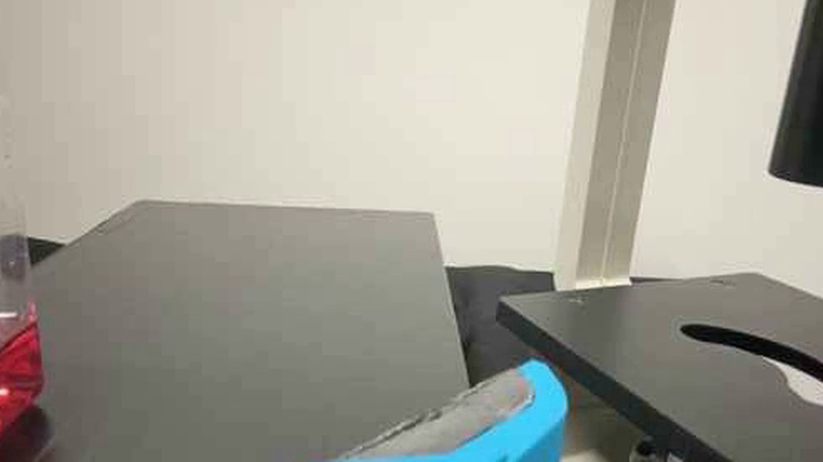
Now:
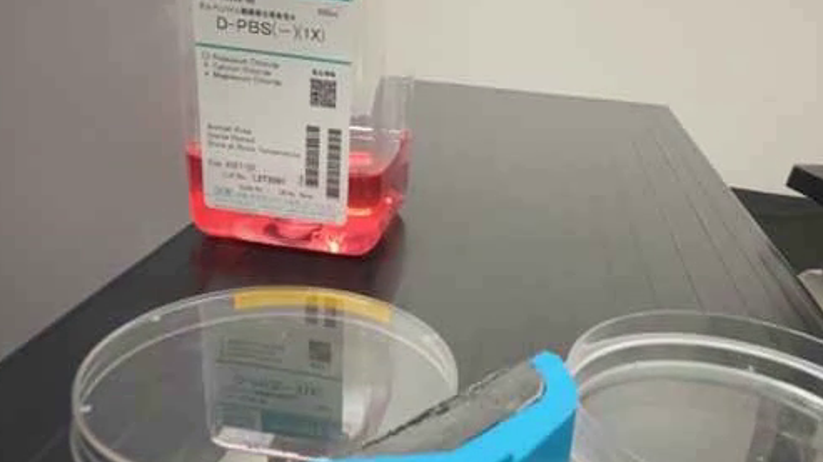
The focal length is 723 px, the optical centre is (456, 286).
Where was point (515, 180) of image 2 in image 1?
[213, 336]
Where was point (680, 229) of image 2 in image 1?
[378, 384]
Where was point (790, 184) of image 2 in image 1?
[498, 320]
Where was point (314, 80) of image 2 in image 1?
out of view
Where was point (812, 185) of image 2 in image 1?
[514, 321]
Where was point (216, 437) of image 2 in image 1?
out of view
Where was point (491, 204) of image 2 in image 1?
[166, 376]
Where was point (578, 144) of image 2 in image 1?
[313, 275]
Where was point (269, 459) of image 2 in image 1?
out of view
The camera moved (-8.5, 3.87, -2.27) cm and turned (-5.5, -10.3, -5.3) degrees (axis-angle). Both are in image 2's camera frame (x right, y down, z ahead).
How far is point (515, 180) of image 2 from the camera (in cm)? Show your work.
Same point in image 1: (213, 336)
Lens distortion: small
Without the rotation = (213, 336) rotated by (5.5, 10.3, 5.3) degrees = (351, 250)
Disparity in x = 351 - 515 = -164 px
Pixels from centre = 351 - 456 = -105 px
Depth = (focal length · move right - pixels from centre · move ahead) / disparity = (723 · (-8.5) - (-105) · (-2.27)) / (-164) = (-6145.5 - 238.35) / (-164) = -6383.85 / (-164) = 38.9 cm
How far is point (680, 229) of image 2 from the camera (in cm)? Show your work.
Same point in image 1: (378, 384)
Lens distortion: small
Without the rotation = (378, 384) rotated by (5.5, 10.3, 5.3) degrees = (503, 312)
Disparity in x = 503 - 680 = -177 px
Pixels from centre = 503 - 456 = 47 px
Depth = (focal length · move right - pixels from centre · move ahead) / disparity = (723 · (-8.5) - 47 · (-2.27)) / (-177) = (-6145.5 - (-106.69)) / (-177) = -6038.81 / (-177) = 34.1 cm
